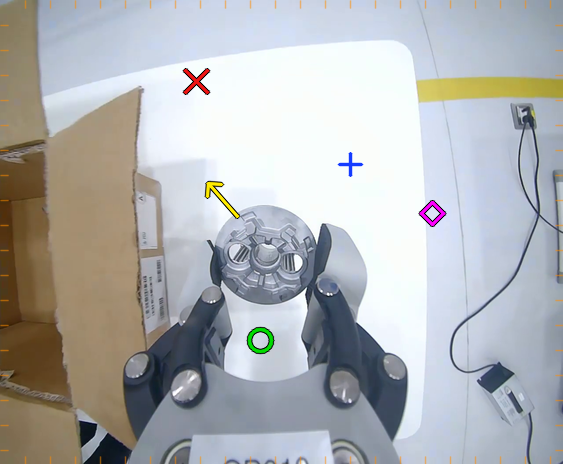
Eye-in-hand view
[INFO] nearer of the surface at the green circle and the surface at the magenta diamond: the surface at the green circle
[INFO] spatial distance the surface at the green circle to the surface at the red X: 0.405 meters
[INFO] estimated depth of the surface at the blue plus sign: 0.299 meters
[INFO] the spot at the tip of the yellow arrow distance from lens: 0.315 meters
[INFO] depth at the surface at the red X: 0.314 meters
